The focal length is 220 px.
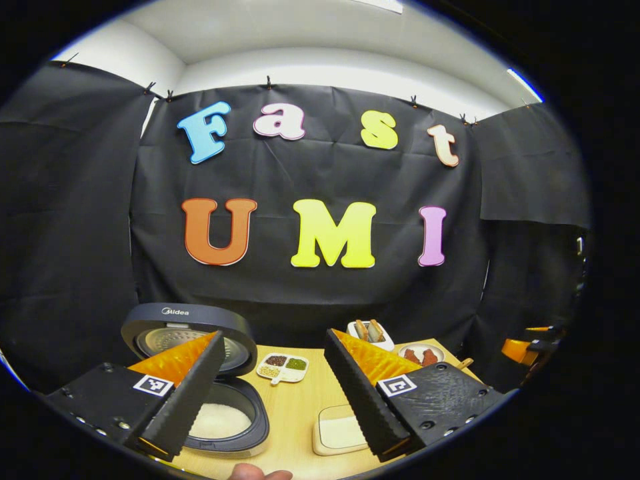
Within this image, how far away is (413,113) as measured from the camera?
868 millimetres

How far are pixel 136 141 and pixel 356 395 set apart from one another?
1.142 metres

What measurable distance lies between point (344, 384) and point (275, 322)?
76.6 cm

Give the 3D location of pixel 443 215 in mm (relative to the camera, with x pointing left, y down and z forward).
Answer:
(-570, -124, 848)

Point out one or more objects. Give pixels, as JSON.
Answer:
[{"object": "dark round rice cooker", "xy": [220, 417]}]

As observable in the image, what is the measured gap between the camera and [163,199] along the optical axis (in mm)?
698

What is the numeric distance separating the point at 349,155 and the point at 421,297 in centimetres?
75.4

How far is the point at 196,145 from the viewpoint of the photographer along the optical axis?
28.95 inches

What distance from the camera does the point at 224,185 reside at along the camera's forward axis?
0.772 metres

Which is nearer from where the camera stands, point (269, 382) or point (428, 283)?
point (269, 382)

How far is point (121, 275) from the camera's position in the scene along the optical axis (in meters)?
0.576

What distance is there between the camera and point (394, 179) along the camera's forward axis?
2.844ft

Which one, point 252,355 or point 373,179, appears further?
point 373,179

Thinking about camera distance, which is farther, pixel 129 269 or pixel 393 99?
pixel 393 99

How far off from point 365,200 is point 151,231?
0.915 meters

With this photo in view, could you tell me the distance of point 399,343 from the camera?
823 millimetres

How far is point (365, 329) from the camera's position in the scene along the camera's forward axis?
56.7cm

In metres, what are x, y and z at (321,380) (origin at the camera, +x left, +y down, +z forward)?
(-0.026, 0.475, 0.510)
